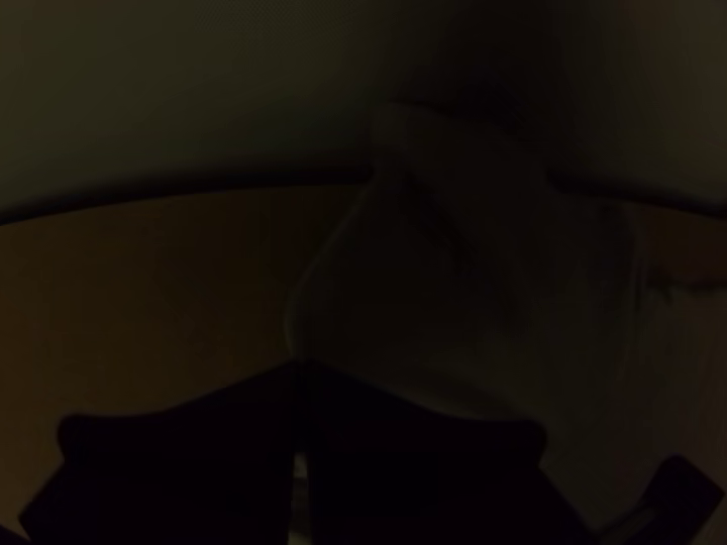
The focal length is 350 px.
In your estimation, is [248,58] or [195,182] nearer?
[248,58]

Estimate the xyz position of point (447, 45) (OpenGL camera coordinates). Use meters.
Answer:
(0.039, 0.092, -0.118)

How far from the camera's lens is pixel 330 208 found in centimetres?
15.0

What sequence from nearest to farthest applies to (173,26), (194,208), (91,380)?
(173,26)
(91,380)
(194,208)

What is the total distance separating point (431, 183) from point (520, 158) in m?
0.057

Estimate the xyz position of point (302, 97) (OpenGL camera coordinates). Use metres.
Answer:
(-0.023, 0.074, -0.132)

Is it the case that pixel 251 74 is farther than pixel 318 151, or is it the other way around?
pixel 318 151

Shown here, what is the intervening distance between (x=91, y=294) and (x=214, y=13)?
4.98 inches

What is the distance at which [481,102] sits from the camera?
149mm

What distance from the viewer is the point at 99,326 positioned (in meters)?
0.115

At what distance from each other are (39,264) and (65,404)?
72 mm

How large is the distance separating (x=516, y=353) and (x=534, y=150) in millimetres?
99

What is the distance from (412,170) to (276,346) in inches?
3.32

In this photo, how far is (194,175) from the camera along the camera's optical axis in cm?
15.4

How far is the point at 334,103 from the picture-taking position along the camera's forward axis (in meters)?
0.139

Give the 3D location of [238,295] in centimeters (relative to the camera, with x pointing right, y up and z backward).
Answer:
(-4.9, -0.9, -13.1)

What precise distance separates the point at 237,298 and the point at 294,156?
0.251 ft

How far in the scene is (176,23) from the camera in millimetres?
84

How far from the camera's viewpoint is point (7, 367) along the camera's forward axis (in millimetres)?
95

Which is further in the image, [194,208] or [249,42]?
[194,208]

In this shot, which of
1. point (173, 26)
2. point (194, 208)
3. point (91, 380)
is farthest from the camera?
point (194, 208)

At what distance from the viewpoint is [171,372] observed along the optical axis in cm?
11.6

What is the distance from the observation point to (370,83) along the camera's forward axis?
0.434 ft
